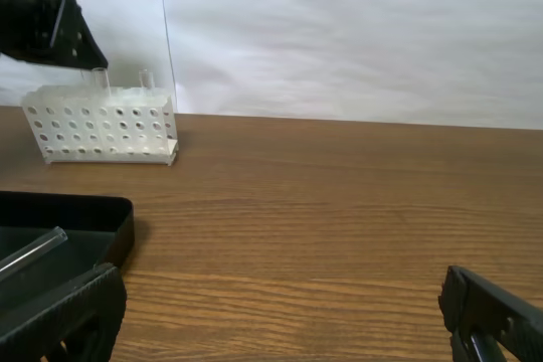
- Distance of the shallow black plastic tray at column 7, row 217 from the lens? Answer in centimetres.
- It's roughly 34.4 cm from the lens.
- How far is the shallow black plastic tray displaced sideways from the gripper fingers? Answer in centimetres.
- 29.3 cm left, approximately.
